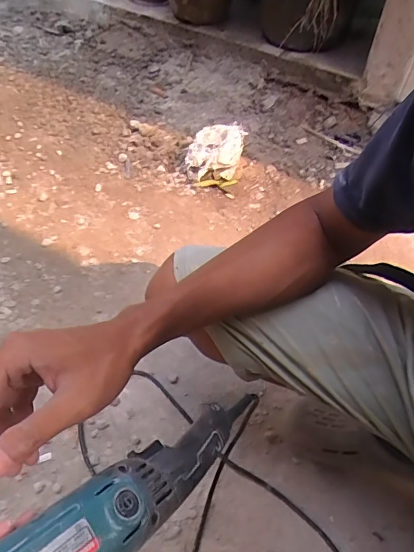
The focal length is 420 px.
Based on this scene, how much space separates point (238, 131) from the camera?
1.13 m

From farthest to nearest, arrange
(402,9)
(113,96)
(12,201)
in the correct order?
(113,96)
(402,9)
(12,201)

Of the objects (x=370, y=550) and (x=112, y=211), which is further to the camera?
(x=112, y=211)

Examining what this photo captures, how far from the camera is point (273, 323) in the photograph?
0.46 metres

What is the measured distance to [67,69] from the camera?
1550mm

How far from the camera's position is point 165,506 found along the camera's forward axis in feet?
1.00

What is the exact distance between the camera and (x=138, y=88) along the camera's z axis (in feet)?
4.89

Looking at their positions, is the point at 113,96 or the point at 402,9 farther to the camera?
the point at 113,96

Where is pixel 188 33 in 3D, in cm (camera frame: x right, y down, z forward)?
(-7.2, -95.3, 165.3)

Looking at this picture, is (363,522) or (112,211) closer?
(363,522)

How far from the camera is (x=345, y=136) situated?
53.98 inches

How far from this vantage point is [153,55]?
65.45 inches

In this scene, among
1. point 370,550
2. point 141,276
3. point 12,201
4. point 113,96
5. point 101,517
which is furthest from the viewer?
point 113,96

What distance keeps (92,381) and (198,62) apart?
157.6 cm

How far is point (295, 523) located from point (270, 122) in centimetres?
116.8

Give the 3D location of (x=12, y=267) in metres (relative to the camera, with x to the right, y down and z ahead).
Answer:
(-0.421, -0.019, 0.909)

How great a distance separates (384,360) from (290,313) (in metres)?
0.12

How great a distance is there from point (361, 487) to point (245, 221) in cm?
63.5

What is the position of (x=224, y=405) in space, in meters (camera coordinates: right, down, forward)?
(0.031, 0.227, 0.735)

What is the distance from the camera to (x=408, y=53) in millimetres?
1241

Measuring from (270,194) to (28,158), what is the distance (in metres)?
0.67

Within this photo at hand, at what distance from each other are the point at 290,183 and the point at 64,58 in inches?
42.92

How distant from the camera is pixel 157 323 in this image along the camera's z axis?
34.7 cm
